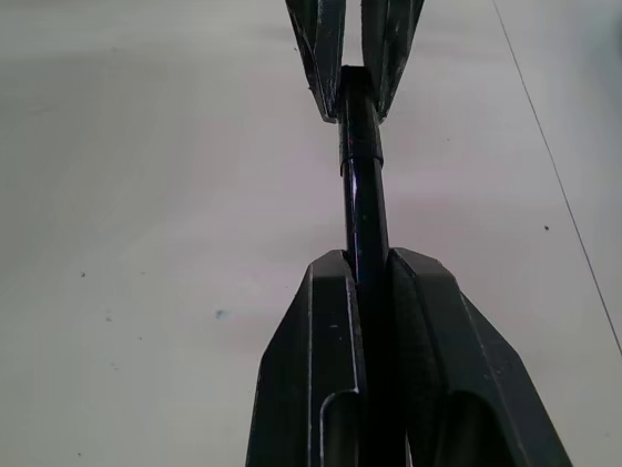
Question: Straight-line distance, the marker near x=364, y=203 to pixel x=548, y=186, in cm? Return JSON.
Answer: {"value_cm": 22.9}

Question: What's the as-the-crow-flies distance from pixel x=515, y=38 to pixel x=299, y=303, in cm? Return JSON.
Answer: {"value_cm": 32.9}

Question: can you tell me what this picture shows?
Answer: two dark grippers facing each other are holding a slim black pen-like object between them, over a pale, slightly marked surface.

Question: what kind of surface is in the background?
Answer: a whitish surface with small specks

Question: Who's closer to the camera, pixel x=548, y=186 or the marker near x=364, y=203? Return JSON.
Answer: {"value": "marker near x=364, y=203"}

Question: How far does pixel x=364, y=130 lie from the point of view of this shot, in cm? Return JSON.
Answer: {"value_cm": 10.6}

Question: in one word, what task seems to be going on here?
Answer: handover

